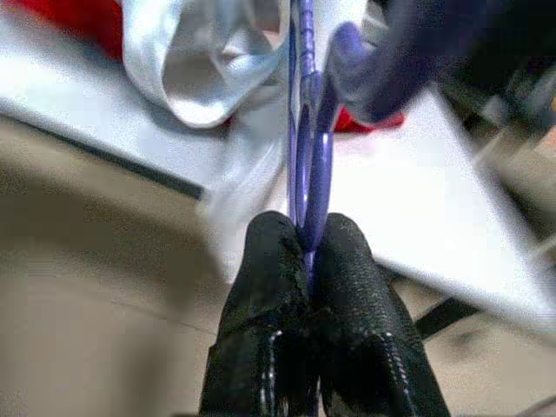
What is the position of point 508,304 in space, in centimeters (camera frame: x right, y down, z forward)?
(22.6, 9.7, 34.6)

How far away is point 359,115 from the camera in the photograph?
0.056 metres

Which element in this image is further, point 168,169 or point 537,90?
point 537,90

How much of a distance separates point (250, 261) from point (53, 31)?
1.162ft

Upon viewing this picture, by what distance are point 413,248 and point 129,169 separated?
258mm

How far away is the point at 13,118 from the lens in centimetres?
23.9

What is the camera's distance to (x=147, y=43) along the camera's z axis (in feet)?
0.821

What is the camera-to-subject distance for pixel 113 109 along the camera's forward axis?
0.280 metres

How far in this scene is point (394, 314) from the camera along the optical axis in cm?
6.0

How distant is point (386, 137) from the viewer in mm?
473

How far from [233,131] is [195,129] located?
0.109 feet

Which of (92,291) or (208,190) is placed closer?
(208,190)

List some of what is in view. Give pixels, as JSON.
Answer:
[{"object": "purple hanger", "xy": [306, 130]}]

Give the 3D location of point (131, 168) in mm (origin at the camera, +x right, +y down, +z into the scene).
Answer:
(-110, -28, 263)

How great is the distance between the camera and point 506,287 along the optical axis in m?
0.358

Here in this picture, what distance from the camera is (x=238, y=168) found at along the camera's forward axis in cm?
27.4

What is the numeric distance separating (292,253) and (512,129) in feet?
3.768

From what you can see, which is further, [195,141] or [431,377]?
[195,141]
